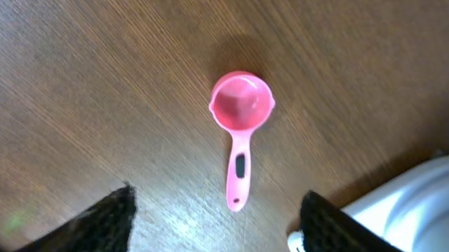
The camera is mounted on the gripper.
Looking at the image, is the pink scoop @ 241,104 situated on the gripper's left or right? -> right
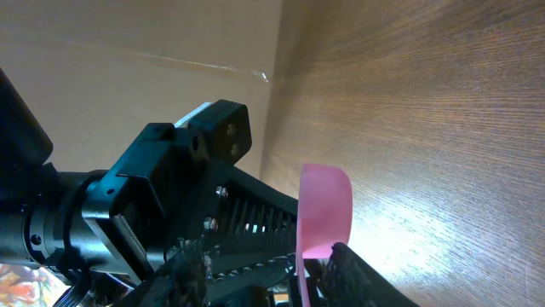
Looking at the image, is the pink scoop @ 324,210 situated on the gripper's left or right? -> right
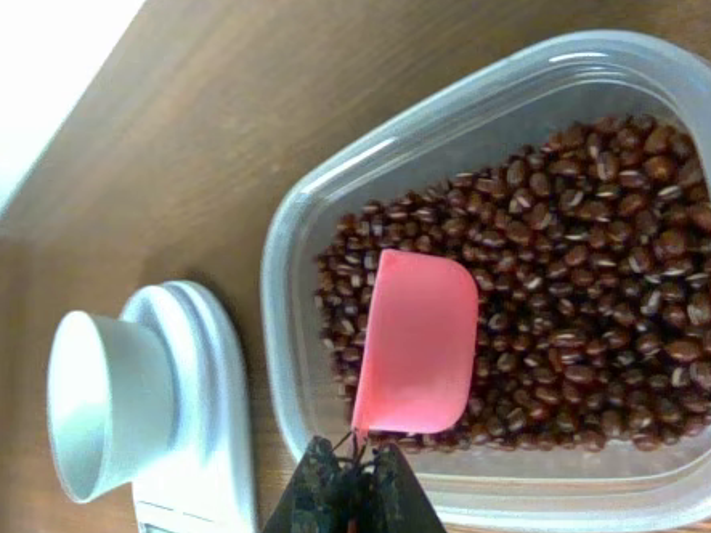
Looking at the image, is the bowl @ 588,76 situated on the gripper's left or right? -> right
